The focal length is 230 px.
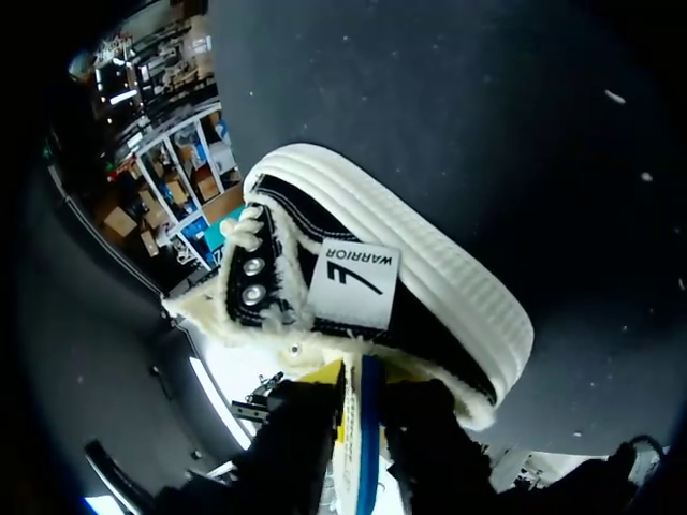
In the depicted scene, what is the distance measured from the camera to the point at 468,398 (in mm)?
71

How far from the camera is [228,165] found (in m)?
1.958

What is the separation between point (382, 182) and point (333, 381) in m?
0.100

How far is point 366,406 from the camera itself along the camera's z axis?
0.274ft

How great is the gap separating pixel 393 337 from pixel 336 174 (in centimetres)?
9.2

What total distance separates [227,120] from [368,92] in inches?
14.76

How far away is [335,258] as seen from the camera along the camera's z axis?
0.312ft

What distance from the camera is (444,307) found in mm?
82

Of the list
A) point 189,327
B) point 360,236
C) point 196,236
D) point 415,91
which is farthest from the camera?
point 189,327

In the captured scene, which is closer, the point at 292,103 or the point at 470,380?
the point at 470,380

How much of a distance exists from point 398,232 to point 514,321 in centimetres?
6.5

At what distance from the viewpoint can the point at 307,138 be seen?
0.140 metres

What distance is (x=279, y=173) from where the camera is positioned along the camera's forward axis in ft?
0.431

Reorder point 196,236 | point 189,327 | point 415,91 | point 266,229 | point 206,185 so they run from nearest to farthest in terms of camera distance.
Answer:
point 415,91
point 266,229
point 206,185
point 196,236
point 189,327

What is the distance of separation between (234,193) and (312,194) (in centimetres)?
239.3

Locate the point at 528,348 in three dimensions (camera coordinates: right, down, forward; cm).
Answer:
(7.6, 3.3, 7.5)

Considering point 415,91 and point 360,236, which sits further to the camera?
point 360,236

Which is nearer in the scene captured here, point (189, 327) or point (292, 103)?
point (292, 103)

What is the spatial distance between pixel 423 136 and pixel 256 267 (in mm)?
97

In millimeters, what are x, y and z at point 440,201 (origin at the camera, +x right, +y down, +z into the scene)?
(37, -32, 92)

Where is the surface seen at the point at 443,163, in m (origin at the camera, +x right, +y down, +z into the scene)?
(0.034, -0.044, 0.078)

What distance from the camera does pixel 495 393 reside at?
0.070 meters

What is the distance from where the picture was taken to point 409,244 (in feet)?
0.316
